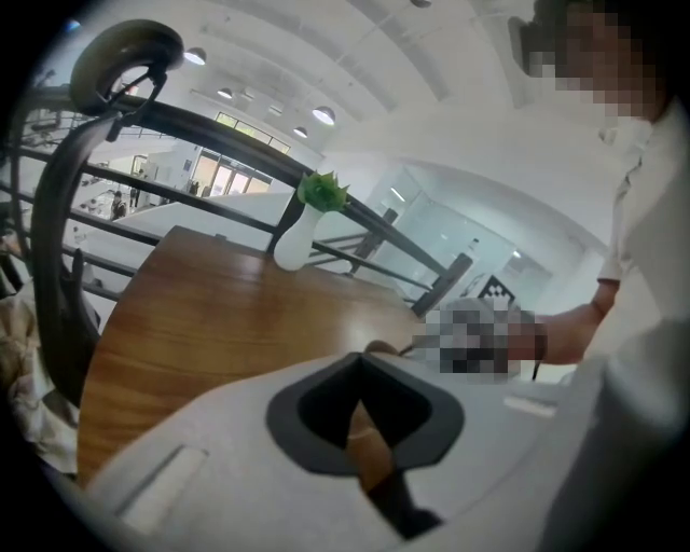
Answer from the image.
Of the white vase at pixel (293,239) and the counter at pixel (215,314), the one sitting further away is the white vase.
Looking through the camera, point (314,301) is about 45.0 cm away.
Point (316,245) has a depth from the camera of 67.7 cm.
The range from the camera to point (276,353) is 26.0 cm.
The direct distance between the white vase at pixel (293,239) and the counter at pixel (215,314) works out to 28.4 cm.
